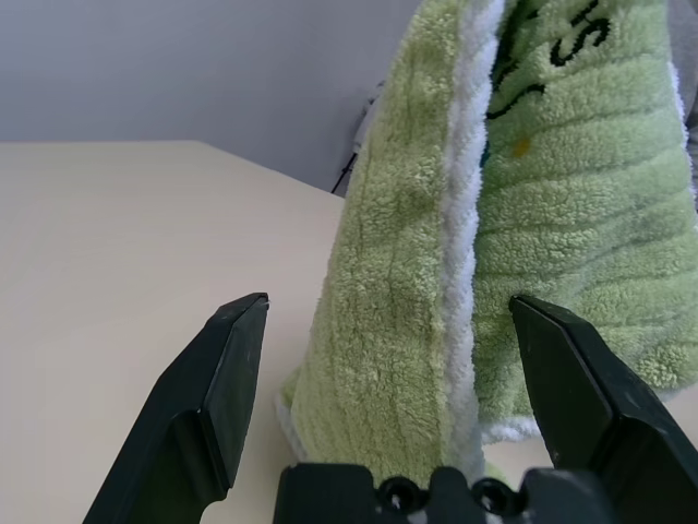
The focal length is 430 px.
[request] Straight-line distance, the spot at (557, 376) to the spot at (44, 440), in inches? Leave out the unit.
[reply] 11.0
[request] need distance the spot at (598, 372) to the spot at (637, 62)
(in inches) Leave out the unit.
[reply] 3.0
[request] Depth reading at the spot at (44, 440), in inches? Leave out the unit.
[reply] 9.5
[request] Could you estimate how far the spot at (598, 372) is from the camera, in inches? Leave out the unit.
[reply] 3.2
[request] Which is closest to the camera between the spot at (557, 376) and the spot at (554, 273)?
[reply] spot at (557, 376)
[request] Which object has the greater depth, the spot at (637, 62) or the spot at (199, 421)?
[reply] spot at (637, 62)
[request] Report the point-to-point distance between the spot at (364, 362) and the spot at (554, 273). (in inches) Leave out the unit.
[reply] 2.3
